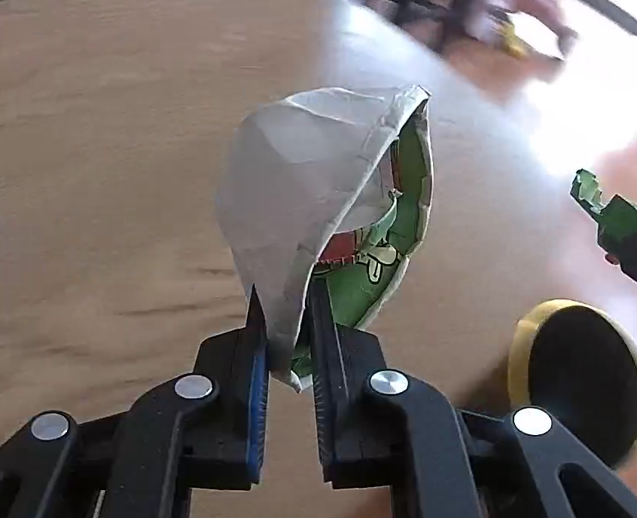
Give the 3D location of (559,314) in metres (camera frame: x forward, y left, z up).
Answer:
(0.258, -0.148, -0.039)

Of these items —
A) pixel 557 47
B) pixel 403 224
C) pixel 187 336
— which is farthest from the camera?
pixel 557 47

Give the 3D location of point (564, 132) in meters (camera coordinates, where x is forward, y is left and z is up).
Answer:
(1.307, -0.804, 0.374)

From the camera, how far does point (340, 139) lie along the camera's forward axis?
0.329ft

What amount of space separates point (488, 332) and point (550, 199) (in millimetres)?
160

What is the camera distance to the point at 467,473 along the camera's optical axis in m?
0.062

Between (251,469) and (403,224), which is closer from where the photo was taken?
(251,469)

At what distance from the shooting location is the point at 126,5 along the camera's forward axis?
382mm

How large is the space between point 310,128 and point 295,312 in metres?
0.042

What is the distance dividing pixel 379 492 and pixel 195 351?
118 mm

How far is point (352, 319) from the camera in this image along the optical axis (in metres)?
0.146

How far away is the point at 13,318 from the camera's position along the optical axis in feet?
0.677

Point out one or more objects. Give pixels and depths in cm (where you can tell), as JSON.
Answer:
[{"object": "yellow-rimmed bin", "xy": [574, 380]}, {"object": "snack bag", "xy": [326, 204], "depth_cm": 9.6}, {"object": "table", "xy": [56, 176], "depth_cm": 26.0}]

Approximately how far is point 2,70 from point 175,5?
189 millimetres

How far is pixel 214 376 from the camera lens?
87 mm

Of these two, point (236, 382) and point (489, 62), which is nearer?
point (236, 382)

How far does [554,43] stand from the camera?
1615 mm

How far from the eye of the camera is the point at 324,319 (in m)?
0.103
